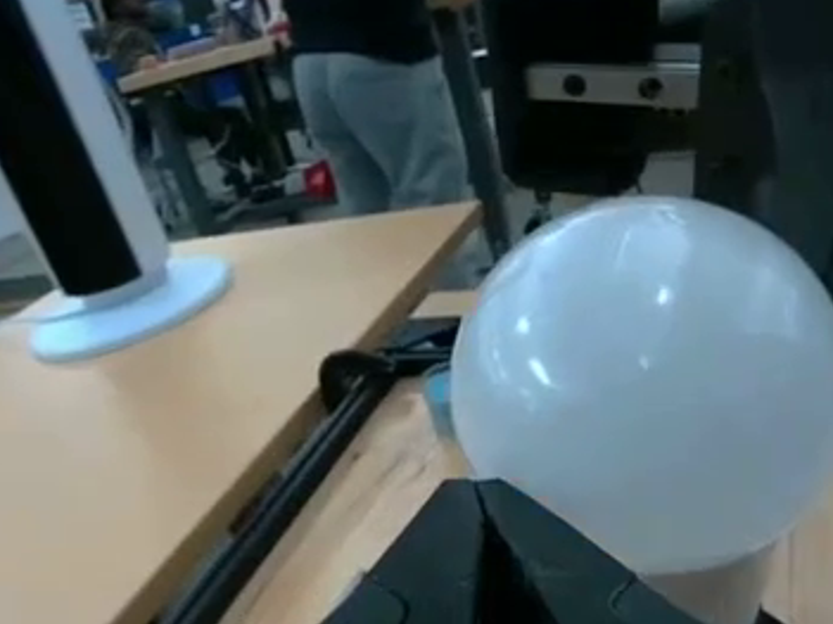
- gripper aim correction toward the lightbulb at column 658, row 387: Right 26mm; up 17mm
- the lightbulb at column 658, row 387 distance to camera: 110mm
